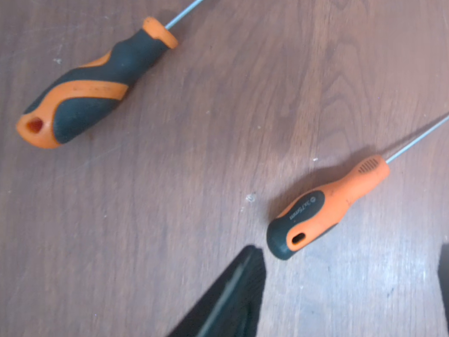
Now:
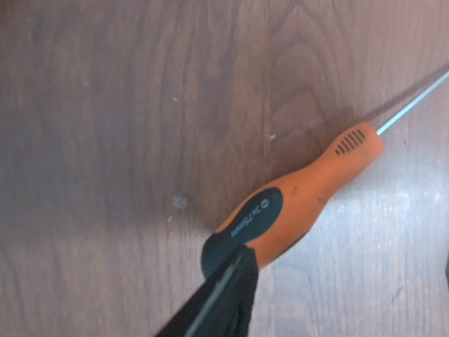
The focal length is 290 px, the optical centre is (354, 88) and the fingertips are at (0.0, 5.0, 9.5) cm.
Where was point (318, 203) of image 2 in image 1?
[346, 204]
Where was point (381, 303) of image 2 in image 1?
[379, 298]
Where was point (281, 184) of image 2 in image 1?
[323, 188]
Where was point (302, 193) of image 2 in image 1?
[336, 195]
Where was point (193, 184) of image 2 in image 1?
[261, 186]
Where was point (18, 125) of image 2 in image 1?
[163, 133]
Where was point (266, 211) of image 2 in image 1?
[313, 205]
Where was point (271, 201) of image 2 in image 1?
[317, 198]
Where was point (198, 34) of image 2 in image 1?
[279, 88]
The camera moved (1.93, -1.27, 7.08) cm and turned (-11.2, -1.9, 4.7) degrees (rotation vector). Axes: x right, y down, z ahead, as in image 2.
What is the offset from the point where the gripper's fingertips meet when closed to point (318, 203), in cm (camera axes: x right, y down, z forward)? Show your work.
In image 1: (346, 204)
Lens distortion: small
Corrected for the turn = (346, 204) rotated by (11.2, 1.9, -4.7) degrees = (363, 142)
Parallax in y = 142 - 203 = -61 px
Pixels from centre = 142 - 88 = 54 px
Depth = (focal length * move down - pixels from centre * move ahead) / parallax = (290 * (-1.27) - 54 * 7.08) / (-61) = (-368.3 - 382.32) / (-61) = -750.62 / (-61) = 12.3 cm
Right of the camera: about -1.6 cm
Down from the camera: about 4.6 cm
Offset = (right, down, depth) - fingertips = (-1.6, 4.6, 12.3) - (0.0, 5.0, 9.5) = (-1.6, -0.4, 2.8) cm
Between the fingers? no
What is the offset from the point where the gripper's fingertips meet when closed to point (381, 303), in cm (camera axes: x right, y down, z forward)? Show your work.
In image 1: (379, 298)
Lens distortion: small
Corrected for the turn = (379, 298) rotated by (11.2, 1.9, -4.7) degrees = (399, 219)
Parallax in y = 219 - 303 = -84 px
Pixels from centre = 219 - 88 = 131 px
Depth = (focal length * move down - pixels from centre * move ahead) / parallax = (290 * (-1.27) - 131 * 7.08) / (-84) = (-368.3 - 927.48) / (-84) = -1295.78 / (-84) = 15.4 cm
Right of the camera: about 1.4 cm
Down from the camera: about 10.6 cm
Offset = (right, down, depth) - fingertips = (1.4, 10.6, 15.4) - (0.0, 5.0, 9.5) = (1.4, 5.6, 5.9) cm
Between the fingers? no
